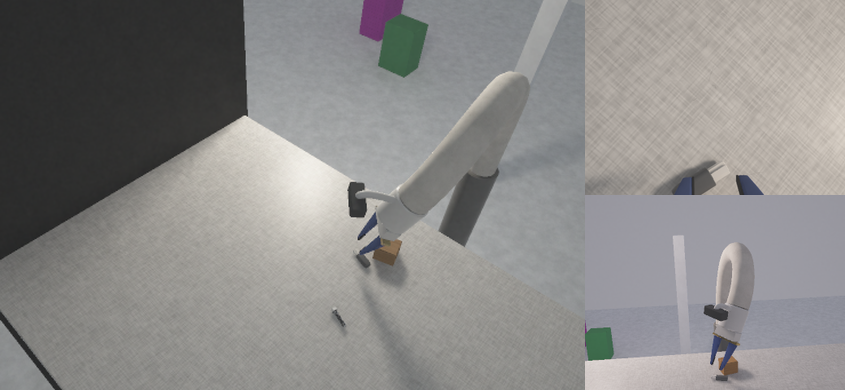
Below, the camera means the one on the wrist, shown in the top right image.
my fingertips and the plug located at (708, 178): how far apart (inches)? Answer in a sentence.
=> The plug located at (708, 178) is 1.2 inches away.
